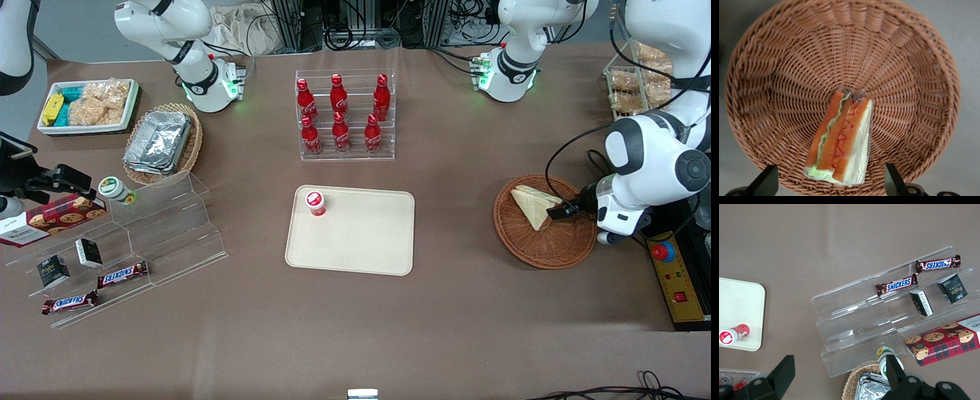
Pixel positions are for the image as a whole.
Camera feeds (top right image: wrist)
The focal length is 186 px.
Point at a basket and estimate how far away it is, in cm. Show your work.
Position in the image: (799, 59)
Edges: (725, 94), (960, 94)
Apparent span = 960 - 725 = 235 px
Real span ≈ 28.4 cm
Depth = focal length · real span / apparent span = 186 · 28.4 / 235 = 22.5 cm
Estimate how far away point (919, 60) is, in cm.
23.9
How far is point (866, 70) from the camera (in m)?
0.252
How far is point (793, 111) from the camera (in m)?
0.264
